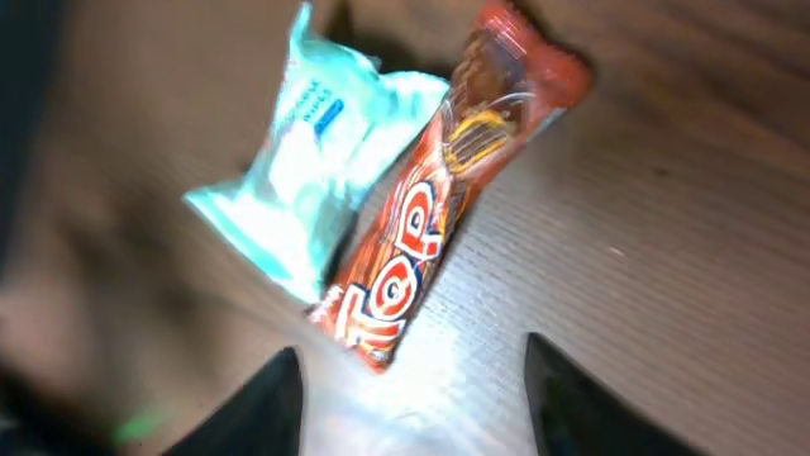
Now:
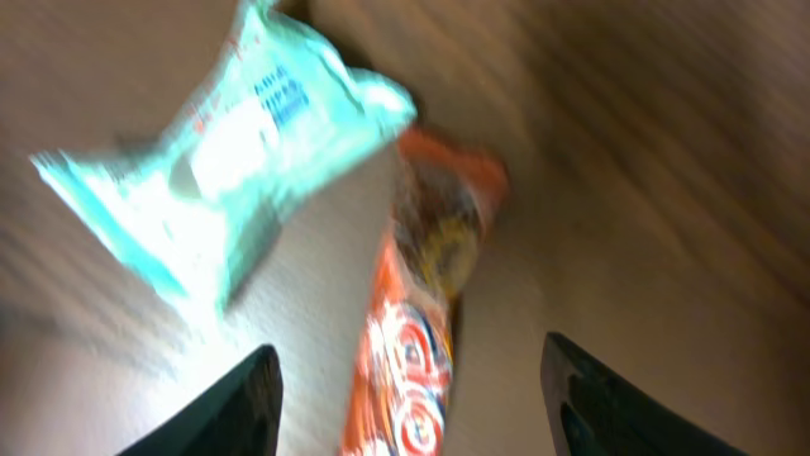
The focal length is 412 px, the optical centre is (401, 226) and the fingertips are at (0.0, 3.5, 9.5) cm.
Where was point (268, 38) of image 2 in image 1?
[303, 58]
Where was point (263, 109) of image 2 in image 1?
[306, 121]
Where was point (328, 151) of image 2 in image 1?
[366, 143]
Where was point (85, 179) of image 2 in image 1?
[216, 201]
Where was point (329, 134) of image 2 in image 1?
[364, 129]
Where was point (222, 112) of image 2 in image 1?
[282, 131]
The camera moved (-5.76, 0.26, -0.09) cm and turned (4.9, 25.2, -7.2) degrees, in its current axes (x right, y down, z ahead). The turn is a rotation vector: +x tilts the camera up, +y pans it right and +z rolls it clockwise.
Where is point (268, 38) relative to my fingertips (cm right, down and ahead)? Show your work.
In image 1: (303, 58)
Lens distortion: small
With the camera's turn undone = (303, 58) rotated by (-4.9, -25.2, 7.2) degrees = (109, 41)
Shift in x = 109 - 268 = -159 px
Pixels from centre = 109 - 401 = -292 px
Depth = (focal length × move right - pixels from centre × move ahead) / shift = (412 × (-5.76) - (-292) × (-0.09)) / (-159) = (-2373.12 - 26.28) / (-159) = -2399.4 / (-159) = 15.1 cm
Right of the camera = (x - centre x) × depth / focal length = (268 - 401) × 15.1 / 412 = -4.9 cm
Down from the camera = (y - centre y) × depth / focal length = (38 - 226) × 15.1 / 412 = -6.9 cm
Offset = (right, down, depth) - fingertips = (-4.9, -6.9, 15.1) - (0.0, 3.5, 9.5) = (-4.9, -10.4, 5.6) cm
Between the fingers? no
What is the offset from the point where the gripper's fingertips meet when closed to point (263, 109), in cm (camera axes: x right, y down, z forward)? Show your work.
In image 1: (306, 121)
Lens distortion: small
With the camera's turn undone = (306, 121) rotated by (-4.9, -25.2, 7.2) degrees = (99, 113)
Shift in x = 99 - 263 = -164 px
Pixels from centre = 99 - 401 = -302 px
Depth = (focal length × move right - pixels from centre × move ahead) / shift = (412 × (-5.76) - (-302) × (-0.09)) / (-164) = (-2373.12 - 27.18) / (-164) = -2400.3 / (-164) = 14.6 cm
Right of the camera = (x - centre x) × depth / focal length = (263 - 401) × 14.6 / 412 = -4.9 cm
Down from the camera = (y - centre y) × depth / focal length = (109 - 226) × 14.6 / 412 = -4.1 cm
Offset = (right, down, depth) - fingertips = (-4.9, -4.1, 14.6) - (0.0, 3.5, 9.5) = (-4.9, -7.6, 5.1) cm
Between the fingers? no
